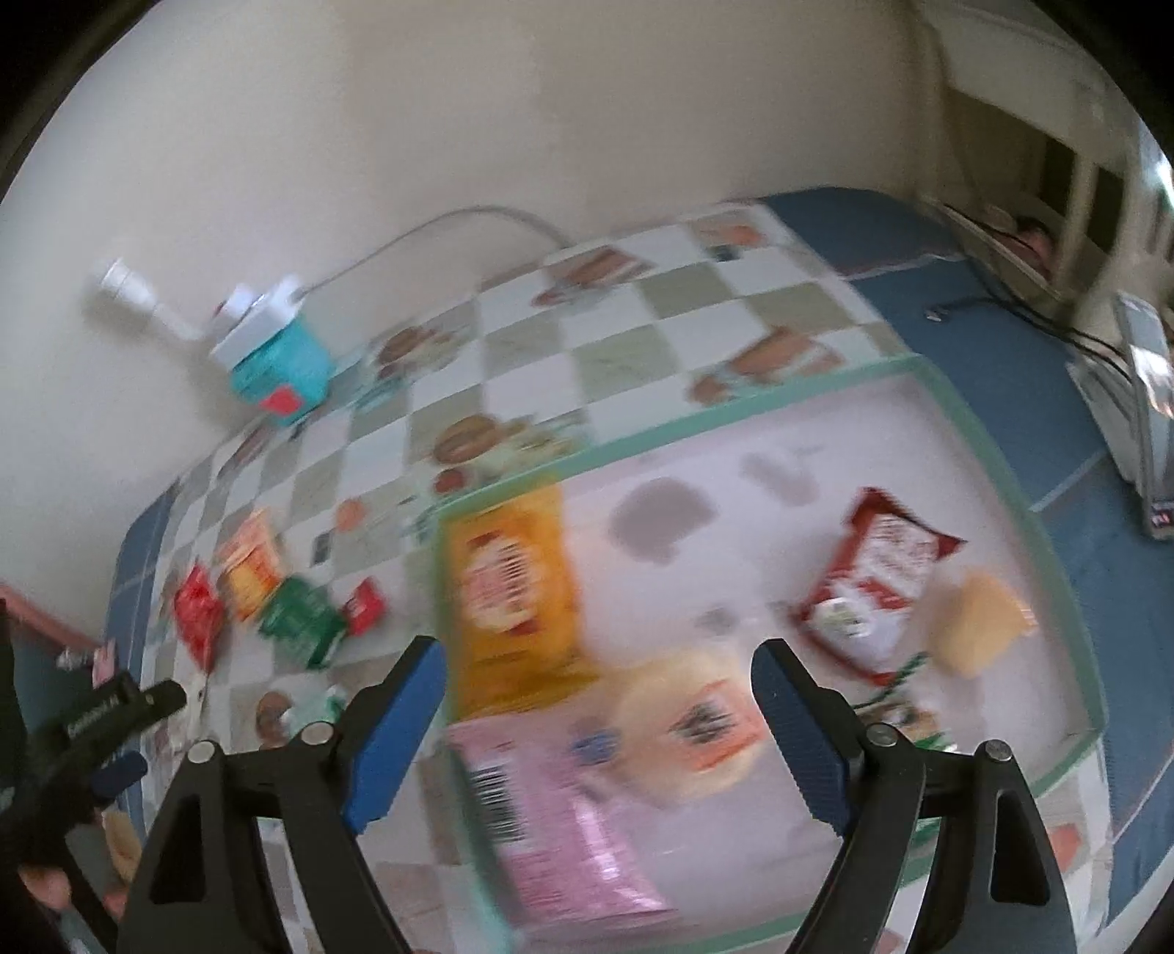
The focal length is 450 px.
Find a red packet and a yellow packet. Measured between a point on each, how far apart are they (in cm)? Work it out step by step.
Red packet: pixel (886, 558), depth: about 16.0 cm
Yellow packet: pixel (519, 657), depth: about 17.0 cm
Gap in the image plane: about 15.6 cm
Depth gap = 17.0 - 16.0 = 1.0 cm
Distance = sqrt(gap in the image plane^2 + depth gap^2) = sqrt(15.6^2 + 1.0^2) = 15.6 cm
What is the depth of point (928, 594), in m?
0.17
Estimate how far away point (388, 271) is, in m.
0.36
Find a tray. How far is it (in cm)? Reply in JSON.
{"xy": [760, 478], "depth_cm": 22.2}
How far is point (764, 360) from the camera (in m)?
0.26
